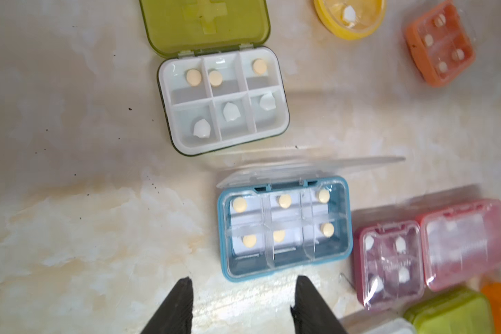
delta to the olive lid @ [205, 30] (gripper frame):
Left: 26 mm, then up: 93 mm, then forward: 148 mm
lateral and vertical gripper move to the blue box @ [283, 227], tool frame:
Right: 38 mm, then down: 46 mm
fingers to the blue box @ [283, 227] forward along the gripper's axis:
90 mm
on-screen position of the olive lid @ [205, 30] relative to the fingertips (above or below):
Above
